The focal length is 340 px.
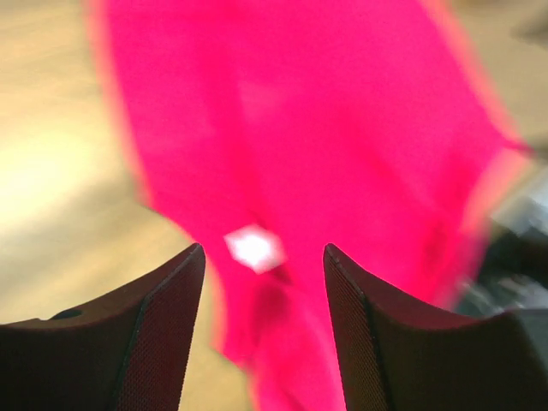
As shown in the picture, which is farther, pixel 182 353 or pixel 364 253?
pixel 364 253

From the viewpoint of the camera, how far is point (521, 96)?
0.45m

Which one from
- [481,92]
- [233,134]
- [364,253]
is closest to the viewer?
[233,134]

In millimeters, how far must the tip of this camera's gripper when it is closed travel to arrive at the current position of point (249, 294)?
162

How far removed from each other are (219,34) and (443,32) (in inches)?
10.49

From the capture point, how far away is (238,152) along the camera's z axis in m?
0.28

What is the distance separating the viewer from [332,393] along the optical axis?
1.070ft

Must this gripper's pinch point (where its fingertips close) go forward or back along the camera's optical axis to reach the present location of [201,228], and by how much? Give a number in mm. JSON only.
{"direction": "forward", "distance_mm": 127}

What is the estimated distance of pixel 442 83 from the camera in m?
0.38

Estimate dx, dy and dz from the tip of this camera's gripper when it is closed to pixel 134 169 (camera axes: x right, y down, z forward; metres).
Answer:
(-0.102, -0.049, 0.105)

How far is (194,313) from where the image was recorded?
0.13m

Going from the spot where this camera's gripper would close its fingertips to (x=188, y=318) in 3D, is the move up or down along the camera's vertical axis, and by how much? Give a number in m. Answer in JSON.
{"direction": "down", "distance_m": 0.021}

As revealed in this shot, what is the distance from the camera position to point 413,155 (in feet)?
1.21

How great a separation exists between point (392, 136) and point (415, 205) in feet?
0.28

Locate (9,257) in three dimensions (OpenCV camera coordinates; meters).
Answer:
(-0.182, 0.033, 0.227)

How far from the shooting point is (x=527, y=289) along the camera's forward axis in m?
0.43

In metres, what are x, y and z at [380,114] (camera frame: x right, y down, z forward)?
(0.107, -0.098, 0.344)

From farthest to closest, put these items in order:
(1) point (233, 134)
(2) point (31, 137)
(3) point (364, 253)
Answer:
(3) point (364, 253) > (1) point (233, 134) > (2) point (31, 137)

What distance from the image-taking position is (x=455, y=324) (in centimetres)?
6.3

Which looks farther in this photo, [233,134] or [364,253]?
[364,253]

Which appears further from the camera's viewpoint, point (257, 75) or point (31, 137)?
point (257, 75)

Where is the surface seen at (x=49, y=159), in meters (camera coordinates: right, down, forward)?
(-0.158, -0.035, 0.231)

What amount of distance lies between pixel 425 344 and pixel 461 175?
1.363 ft

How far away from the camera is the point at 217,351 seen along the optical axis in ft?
0.97

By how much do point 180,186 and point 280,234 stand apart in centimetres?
10.0

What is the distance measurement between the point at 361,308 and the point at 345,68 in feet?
0.96

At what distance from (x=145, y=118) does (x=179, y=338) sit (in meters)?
0.19
